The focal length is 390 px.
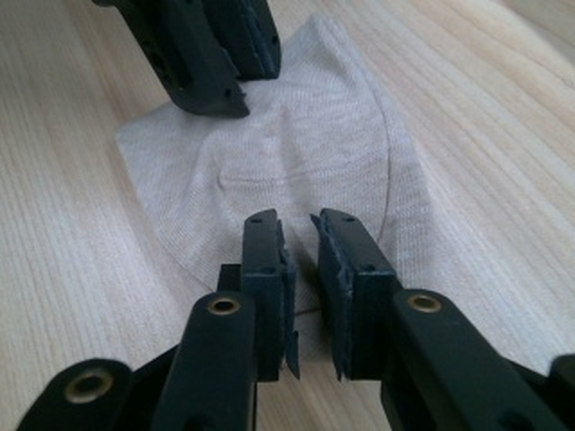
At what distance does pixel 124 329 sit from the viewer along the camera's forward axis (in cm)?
11.7

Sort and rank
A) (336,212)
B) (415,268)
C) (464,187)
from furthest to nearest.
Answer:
1. (464,187)
2. (415,268)
3. (336,212)

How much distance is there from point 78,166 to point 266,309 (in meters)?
0.107

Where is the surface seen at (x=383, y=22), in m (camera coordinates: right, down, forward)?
(0.039, -0.078, 0.159)

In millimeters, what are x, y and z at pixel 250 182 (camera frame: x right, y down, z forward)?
(-11, -9, 111)

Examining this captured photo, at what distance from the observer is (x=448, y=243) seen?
0.415 ft

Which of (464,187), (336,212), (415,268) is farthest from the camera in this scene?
(464,187)

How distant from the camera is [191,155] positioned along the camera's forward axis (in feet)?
0.389

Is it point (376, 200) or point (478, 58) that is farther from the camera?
point (478, 58)

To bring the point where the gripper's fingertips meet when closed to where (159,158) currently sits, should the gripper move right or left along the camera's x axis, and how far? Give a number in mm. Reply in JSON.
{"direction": "left", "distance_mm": 43}

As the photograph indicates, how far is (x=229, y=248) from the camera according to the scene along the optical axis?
0.107m

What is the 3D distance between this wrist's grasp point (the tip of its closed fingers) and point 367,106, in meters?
0.045

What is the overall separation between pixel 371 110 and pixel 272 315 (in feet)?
0.248

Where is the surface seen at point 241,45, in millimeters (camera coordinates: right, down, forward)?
(-15, -56, 128)

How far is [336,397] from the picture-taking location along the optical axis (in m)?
0.110

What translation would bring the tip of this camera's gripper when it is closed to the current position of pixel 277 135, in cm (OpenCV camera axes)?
(-0.5, -3.0, 0.2)

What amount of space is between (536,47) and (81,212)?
0.179 m

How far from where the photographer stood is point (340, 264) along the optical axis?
73mm

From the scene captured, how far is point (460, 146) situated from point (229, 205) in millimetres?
85

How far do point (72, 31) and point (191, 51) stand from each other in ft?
0.301

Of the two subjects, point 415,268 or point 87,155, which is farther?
point 87,155

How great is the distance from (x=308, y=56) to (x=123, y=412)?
0.404 ft

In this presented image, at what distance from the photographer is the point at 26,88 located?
5.92 inches

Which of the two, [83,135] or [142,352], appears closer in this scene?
[142,352]

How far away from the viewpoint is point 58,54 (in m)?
0.156

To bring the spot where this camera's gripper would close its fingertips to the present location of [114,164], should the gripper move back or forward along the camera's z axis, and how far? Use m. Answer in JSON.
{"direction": "forward", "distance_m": 0.025}

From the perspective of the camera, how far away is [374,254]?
7.3 cm
